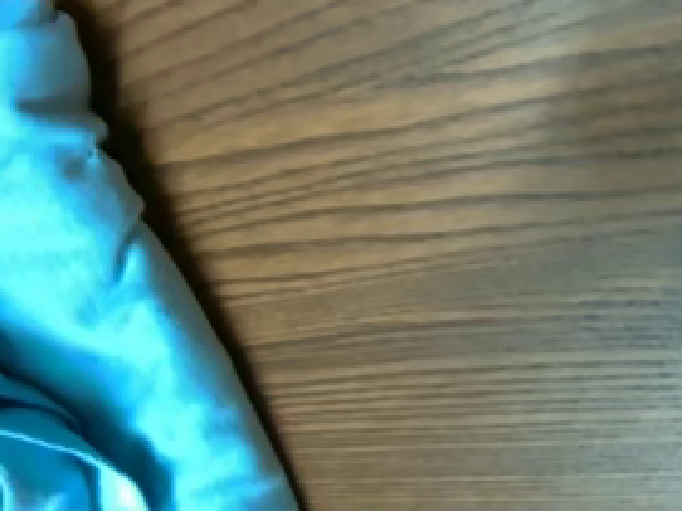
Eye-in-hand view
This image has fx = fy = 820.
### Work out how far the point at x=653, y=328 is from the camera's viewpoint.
About 0.220 m.

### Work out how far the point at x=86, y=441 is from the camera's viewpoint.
About 0.271 m.

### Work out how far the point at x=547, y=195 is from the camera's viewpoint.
About 0.220 m.

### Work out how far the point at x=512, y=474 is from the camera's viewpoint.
About 0.260 m.

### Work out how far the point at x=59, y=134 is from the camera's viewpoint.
About 0.245 m.

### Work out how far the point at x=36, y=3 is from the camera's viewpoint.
About 0.250 m.

